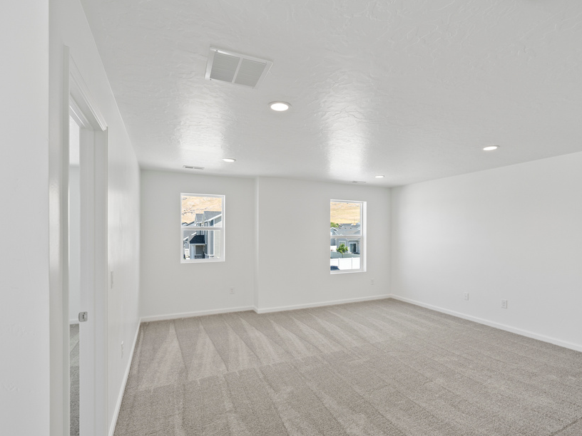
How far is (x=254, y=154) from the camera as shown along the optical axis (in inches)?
153

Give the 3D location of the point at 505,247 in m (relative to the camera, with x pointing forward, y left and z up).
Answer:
(4.34, -3.10, -0.43)

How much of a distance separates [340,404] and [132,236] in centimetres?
277

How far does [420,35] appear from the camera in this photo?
1.48m

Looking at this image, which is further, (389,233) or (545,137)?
(389,233)

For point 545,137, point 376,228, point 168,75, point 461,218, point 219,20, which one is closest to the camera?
point 219,20

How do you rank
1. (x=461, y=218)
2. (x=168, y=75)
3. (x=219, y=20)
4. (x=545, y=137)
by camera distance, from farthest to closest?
(x=461, y=218)
(x=545, y=137)
(x=168, y=75)
(x=219, y=20)

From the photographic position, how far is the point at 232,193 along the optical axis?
18.3 feet

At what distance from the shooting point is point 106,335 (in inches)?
77.6

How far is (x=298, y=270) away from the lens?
5.71m

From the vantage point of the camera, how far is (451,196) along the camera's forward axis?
205 inches

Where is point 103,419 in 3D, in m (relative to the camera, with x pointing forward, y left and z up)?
(1.93, 1.12, -1.22)

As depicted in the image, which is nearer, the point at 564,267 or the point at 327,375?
the point at 327,375

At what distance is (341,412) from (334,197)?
419 centimetres

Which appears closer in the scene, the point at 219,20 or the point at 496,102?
the point at 219,20

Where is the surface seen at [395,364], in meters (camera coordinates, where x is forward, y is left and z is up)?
(3.25, -1.12, -1.56)

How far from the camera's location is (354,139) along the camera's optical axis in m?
3.18

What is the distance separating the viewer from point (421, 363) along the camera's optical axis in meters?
3.25

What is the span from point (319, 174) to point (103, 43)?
3.89m

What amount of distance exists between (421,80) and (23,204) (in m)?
2.02

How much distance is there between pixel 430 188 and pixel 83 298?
543 centimetres

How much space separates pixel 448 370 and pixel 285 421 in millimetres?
1812

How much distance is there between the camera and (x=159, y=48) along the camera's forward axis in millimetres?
1637
